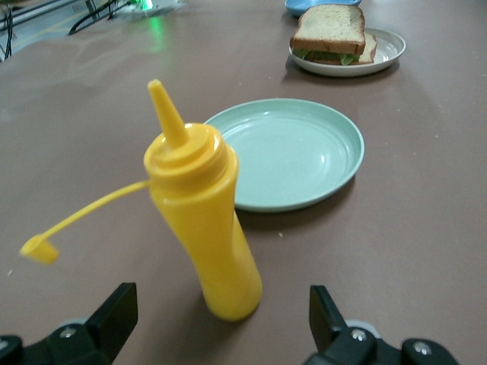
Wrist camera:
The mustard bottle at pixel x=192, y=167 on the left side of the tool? yes
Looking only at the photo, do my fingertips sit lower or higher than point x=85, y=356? The fingertips are higher in the photo.
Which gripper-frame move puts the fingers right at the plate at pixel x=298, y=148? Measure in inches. 3.0 in to the right, 3.1 in up and 7.8 in forward, gripper frame.
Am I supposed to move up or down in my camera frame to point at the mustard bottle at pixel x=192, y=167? It has to go up to point at the mustard bottle at pixel x=192, y=167.
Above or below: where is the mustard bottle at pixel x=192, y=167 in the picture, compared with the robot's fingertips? The mustard bottle at pixel x=192, y=167 appears above the robot's fingertips in the picture.
